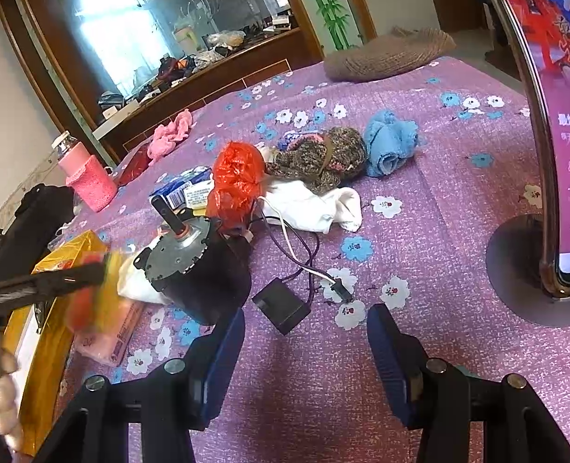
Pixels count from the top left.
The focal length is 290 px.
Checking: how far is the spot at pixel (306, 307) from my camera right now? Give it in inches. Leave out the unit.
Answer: 6.4
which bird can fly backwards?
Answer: The hummingbird.
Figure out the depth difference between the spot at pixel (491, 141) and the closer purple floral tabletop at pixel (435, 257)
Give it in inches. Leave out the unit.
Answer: 1.6
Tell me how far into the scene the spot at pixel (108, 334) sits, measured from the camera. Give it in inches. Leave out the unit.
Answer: 7.4
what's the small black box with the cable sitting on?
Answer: It's lying on the purple floral-patterned surface.
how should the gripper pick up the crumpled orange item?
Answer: Pinch it gently from above and lift slowly, since it looks soft and may be caught on things around it.
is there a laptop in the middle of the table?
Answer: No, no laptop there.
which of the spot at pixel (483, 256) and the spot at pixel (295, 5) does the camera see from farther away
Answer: spot at pixel (295, 5)
